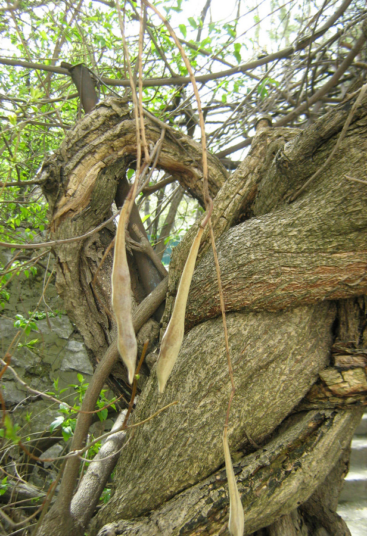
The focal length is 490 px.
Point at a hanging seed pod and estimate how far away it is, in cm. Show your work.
Location: (123, 299)
Edges: (126, 201), (130, 382)
Span in the image = sqrt((130 - 126)^2 + (382 - 201)^2) = 181 px
Actual span ≈ 13.5 cm
Depth = focal length * actual span / span in the image = 490 * 13.5 / 181 = 36.5 cm
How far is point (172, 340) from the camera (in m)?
0.40
